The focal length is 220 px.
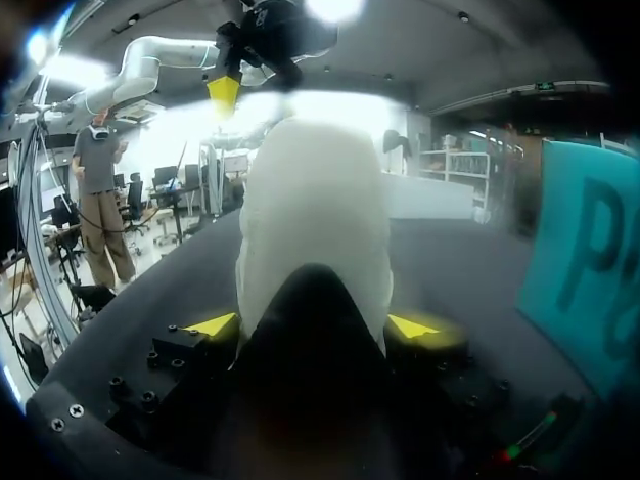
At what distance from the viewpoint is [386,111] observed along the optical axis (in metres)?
4.018

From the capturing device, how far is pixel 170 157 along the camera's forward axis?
373.2cm

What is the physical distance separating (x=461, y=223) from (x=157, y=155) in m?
5.477

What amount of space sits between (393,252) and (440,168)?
455.6cm

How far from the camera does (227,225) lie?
0.403 m

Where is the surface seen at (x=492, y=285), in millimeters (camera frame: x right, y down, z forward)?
(193, 49, 180)

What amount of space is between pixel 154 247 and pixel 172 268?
288.4 centimetres

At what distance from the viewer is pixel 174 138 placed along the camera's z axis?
142.04 inches

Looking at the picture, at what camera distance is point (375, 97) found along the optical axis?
382.0 centimetres

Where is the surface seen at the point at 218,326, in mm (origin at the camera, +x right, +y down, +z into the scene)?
(-47, 40, 86)

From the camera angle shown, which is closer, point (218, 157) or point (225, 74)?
point (225, 74)

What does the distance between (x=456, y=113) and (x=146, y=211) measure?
6.773m

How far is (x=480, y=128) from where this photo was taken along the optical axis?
3319mm

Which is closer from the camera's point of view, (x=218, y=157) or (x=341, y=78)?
(x=218, y=157)

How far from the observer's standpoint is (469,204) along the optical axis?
20.17 inches

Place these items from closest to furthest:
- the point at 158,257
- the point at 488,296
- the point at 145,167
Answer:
the point at 488,296, the point at 158,257, the point at 145,167

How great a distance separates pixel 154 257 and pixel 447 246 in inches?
105.89

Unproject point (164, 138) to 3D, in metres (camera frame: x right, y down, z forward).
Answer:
(-3.499, -2.310, 3.537)

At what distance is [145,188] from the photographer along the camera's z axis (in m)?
3.698

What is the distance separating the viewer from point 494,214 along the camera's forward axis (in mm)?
2599

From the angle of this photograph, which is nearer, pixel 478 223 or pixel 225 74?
pixel 225 74

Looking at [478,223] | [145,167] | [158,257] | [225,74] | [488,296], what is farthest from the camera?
[145,167]

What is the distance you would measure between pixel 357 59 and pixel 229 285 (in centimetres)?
443.5
